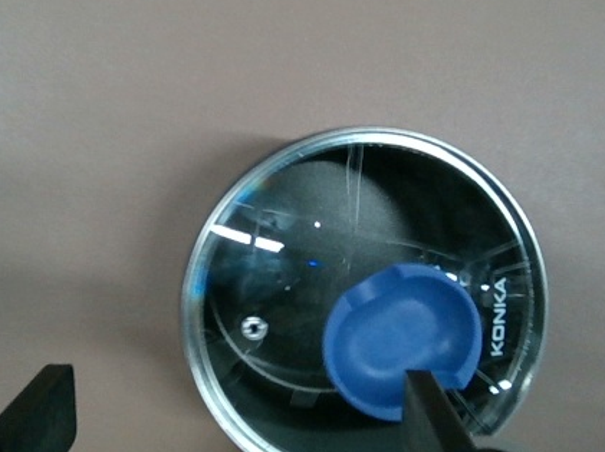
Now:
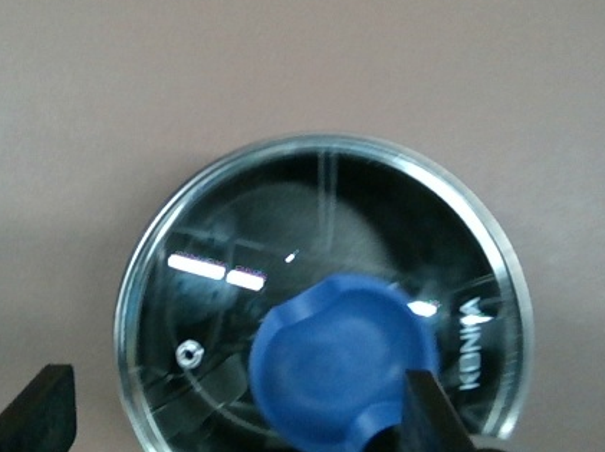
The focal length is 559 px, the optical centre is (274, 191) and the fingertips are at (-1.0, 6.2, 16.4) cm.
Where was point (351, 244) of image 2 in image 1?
[376, 217]
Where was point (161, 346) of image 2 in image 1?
[226, 320]
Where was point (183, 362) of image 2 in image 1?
[248, 335]
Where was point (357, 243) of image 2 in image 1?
[381, 215]
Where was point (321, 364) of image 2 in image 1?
[384, 339]
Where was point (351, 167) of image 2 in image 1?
[385, 150]
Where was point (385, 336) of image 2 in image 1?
[438, 314]
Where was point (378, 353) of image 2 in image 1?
[431, 329]
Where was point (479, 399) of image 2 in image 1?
[504, 362]
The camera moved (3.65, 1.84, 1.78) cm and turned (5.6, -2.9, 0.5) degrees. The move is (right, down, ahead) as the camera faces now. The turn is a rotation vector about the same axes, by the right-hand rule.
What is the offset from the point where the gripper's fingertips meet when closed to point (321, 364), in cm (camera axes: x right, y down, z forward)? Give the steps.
Match in image 1: (384, 339)
Lens distortion: small
With the camera's turn undone = (384, 339) rotated by (-5.6, 2.9, -0.5) degrees = (419, 400)
Disparity in x = 419 - 321 = 98 px
Pixels from centre = 419 - 274 = 145 px
Depth = (focal length · move right - pixels from centre · move ahead) / disparity = (559 · 3.65 - 145 · 1.78) / 98 = (2040.35 - 258.1) / 98 = 1782.25 / 98 = 18.2 cm
Right of the camera = (x - centre x) · depth / focal length = (321 - 274) · 18.2 / 559 = 1.5 cm
Down from the camera = (y - centre y) · depth / focal length = (364 - 191) · 18.2 / 559 = 5.6 cm
From the fingertips = (right, down, depth) - fingertips = (1.5, 5.6, 18.2) - (-1.0, 6.2, 16.4) = (2.5, -0.6, 1.8) cm
Between the fingers? no
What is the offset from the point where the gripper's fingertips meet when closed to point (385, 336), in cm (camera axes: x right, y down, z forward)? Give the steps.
Match in image 1: (438, 314)
Lens distortion: small
With the camera's turn undone = (438, 314) rotated by (-5.6, 2.9, -0.5) degrees = (476, 374)
Disparity in x = 476 - 385 = 91 px
Pixels from centre = 476 - 274 = 202 px
Depth = (focal length · move right - pixels from centre · move ahead) / disparity = (559 · 3.65 - 202 · 1.78) / 91 = (2040.35 - 359.56) / 91 = 1680.79 / 91 = 18.5 cm
Right of the camera = (x - centre x) · depth / focal length = (385 - 274) · 18.5 / 559 = 3.7 cm
Down from the camera = (y - centre y) · depth / focal length = (336 - 191) · 18.5 / 559 = 4.8 cm
From the fingertips = (right, down, depth) - fingertips = (3.7, 4.8, 18.5) - (-1.0, 6.2, 16.4) = (4.7, -1.4, 2.1) cm
Between the fingers? no
